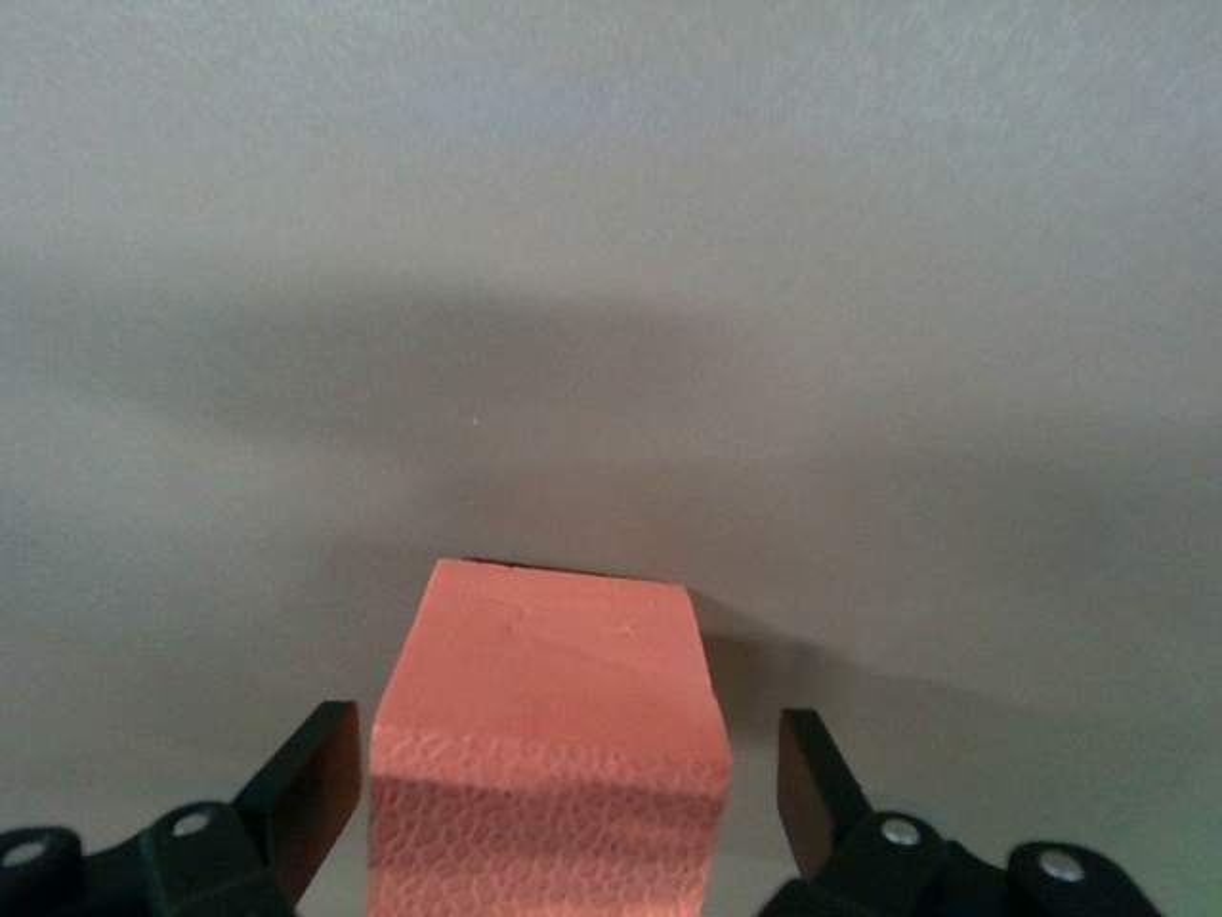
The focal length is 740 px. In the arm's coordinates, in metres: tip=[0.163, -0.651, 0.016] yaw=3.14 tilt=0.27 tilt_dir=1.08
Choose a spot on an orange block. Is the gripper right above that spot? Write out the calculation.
Orange block: at (550, 726)
Spot straight below the gripper: (570, 746)
Gap right in the image: about 0.004 m
Gap up in the image: about 0.031 m
Image right, in the arm's axes = (cos(yaw), sin(yaw)) = (cos(3.14), sin(3.14)) = (-1.000, 0.002)
Image up, in the arm's axes = (-sin(yaw), cos(yaw)) = (-0.002, -1.000)
Move = gap right * image right + gap up * image up = 0.004 * (-1.000, 0.002) + 0.031 * (-0.002, -1.000) = (-0.004, -0.031) m
Target = tip + move = (0.163, -0.651) + (-0.004, -0.031) = (0.159, -0.682) m
Distance to move = sqrt((-0.004)^2 + (-0.031)^2) = 0.031 m
Lined up (within 0.02 m)? 0.031 >= 0.02, so no
